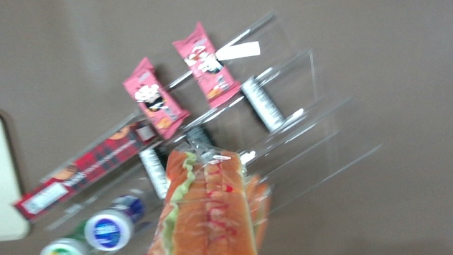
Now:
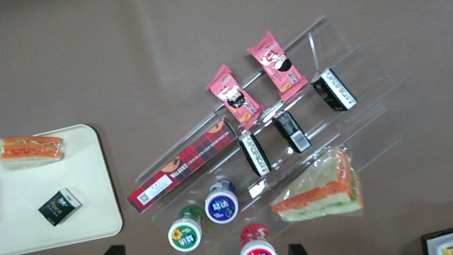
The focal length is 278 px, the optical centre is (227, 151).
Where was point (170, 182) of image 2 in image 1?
[65, 191]
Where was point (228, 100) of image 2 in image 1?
[144, 102]
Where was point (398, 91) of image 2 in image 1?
[354, 111]
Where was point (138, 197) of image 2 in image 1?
[23, 204]
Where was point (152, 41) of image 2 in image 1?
[71, 20]
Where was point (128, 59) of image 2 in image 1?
[43, 38]
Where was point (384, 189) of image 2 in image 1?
[327, 222]
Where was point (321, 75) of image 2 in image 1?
[242, 85]
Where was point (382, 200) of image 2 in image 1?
[323, 232]
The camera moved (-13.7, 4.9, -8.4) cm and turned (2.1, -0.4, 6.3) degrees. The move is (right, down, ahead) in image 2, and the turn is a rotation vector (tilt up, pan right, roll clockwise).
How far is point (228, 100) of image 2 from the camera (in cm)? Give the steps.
Match in image 1: (144, 102)
Lens distortion: small
With the camera's turn undone = (144, 102) rotated by (-2.1, 0.4, -6.3) degrees = (142, 122)
Disparity in x = 142 − 228 = -86 px
Pixels from centre = 142 − 227 = -85 px
Depth = (focal length × move right − pixels from centre × move ahead) ÷ disparity = (278 × (-13.7) − (-85) × (-8.4)) ÷ (-86) = (-3808.6 − 714) ÷ (-86) = -4522.6 ÷ (-86) = 52.6 cm
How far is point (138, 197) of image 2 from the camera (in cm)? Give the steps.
Match in image 1: (23, 204)
Lens distortion: small
With the camera's turn undone = (23, 204) rotated by (-2.1, 0.4, -6.3) degrees = (32, 236)
Disparity in x = 32 − 138 = -106 px
Pixels from centre = 32 − 227 = -195 px
Depth = (focal length × move right − pixels from centre × move ahead) ÷ disparity = (278 × (-13.7) − (-195) × (-8.4)) ÷ (-106) = (-3808.6 − 1638) ÷ (-106) = -5446.6 ÷ (-106) = 51.4 cm
